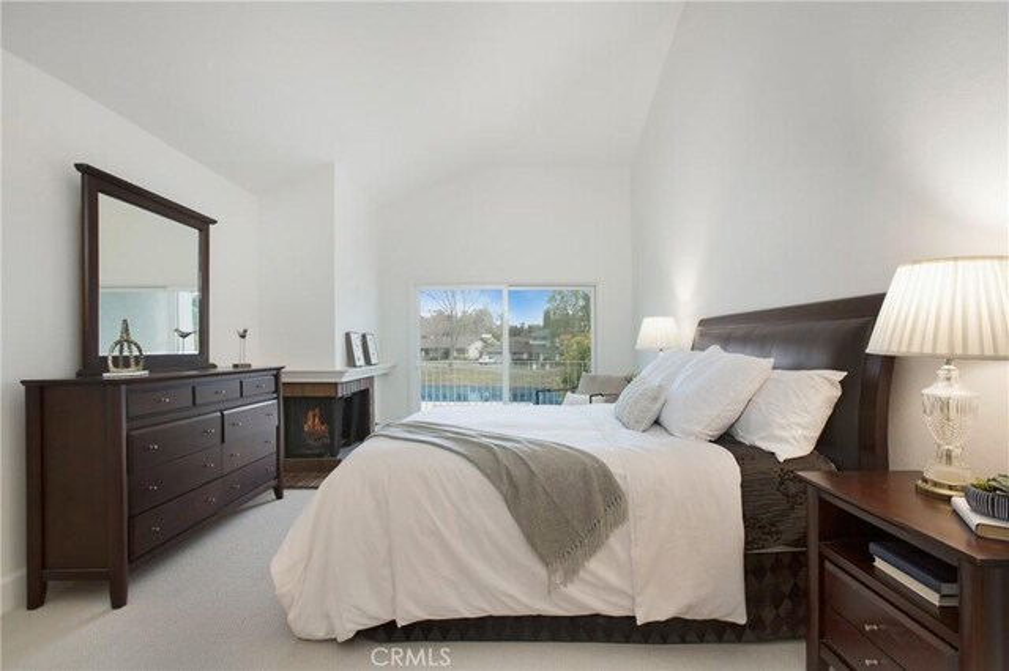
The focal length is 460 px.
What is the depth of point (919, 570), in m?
1.090
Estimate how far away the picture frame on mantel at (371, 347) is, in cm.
484.4
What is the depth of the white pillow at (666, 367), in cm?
262.3
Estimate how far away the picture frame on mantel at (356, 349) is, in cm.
441.4
